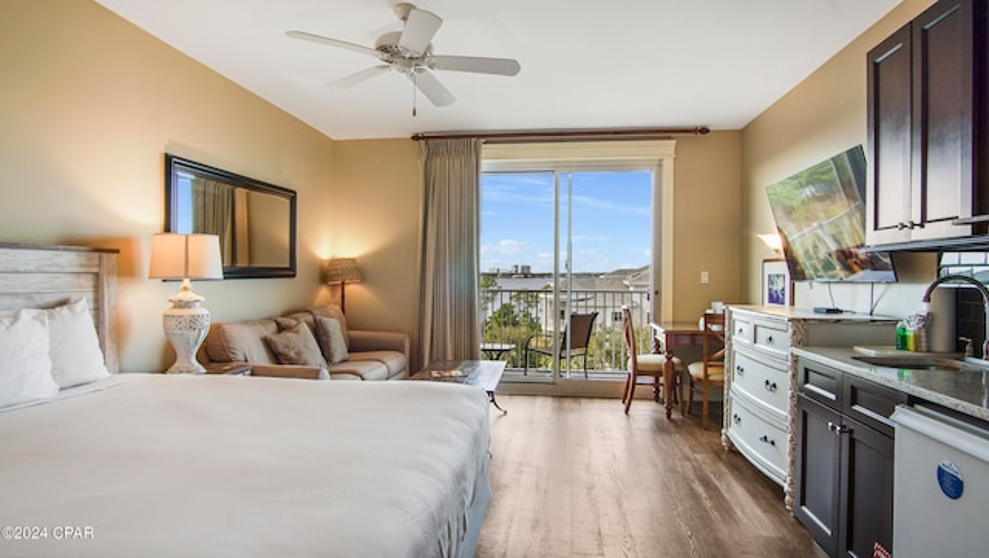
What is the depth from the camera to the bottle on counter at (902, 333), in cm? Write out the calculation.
Opposite edges: (901, 320), (901, 350)
Physical size across the line of sight ~ 13.0 cm
Apparent size = 350 - 320 = 30 px
Focal length ~ 470 px
Depth = focal length * physical size / apparent size = 470 * 13.0 / 30 = 203.7 cm
